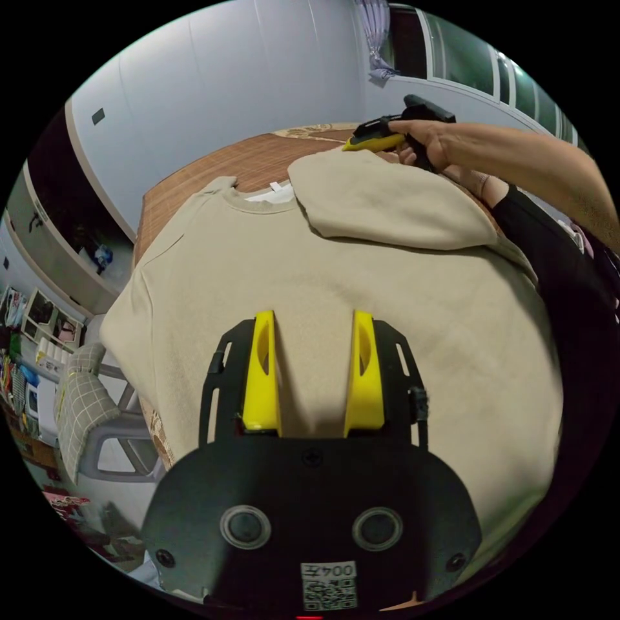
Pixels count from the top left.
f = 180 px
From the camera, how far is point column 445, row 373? About 153 mm.
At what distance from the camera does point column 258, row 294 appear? About 204 mm.
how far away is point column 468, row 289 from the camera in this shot About 198 mm.
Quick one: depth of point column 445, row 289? About 200 mm.
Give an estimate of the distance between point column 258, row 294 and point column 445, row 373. About 224 mm.
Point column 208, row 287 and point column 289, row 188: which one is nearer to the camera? Point column 208, row 287.
